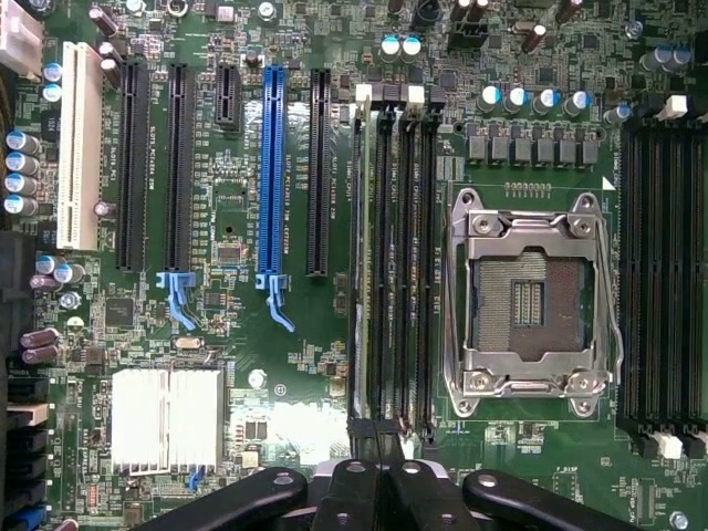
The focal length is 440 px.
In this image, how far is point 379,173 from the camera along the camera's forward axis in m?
0.196

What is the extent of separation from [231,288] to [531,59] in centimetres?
17.4

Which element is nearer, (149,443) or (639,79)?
(149,443)

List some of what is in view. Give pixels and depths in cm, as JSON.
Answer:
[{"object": "CPU socket", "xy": [529, 297], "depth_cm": 19.7}, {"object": "silver heatsink", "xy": [166, 417], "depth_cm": 18.3}]

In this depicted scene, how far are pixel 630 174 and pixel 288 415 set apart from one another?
19.0cm

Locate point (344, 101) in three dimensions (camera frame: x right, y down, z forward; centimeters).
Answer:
(-0.4, -7.7, 19.7)

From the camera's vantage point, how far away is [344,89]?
0.647ft

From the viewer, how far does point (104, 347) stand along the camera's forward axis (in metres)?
0.191

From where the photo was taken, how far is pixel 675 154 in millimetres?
199

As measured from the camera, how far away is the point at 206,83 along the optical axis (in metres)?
0.195

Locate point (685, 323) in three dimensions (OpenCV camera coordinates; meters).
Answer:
(0.154, 0.025, 0.200)

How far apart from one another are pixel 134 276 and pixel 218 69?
0.097 meters

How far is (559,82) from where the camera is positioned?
20.1 centimetres

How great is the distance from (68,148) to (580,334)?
0.236m

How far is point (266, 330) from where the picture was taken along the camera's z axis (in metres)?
0.194

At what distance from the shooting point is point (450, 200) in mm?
195
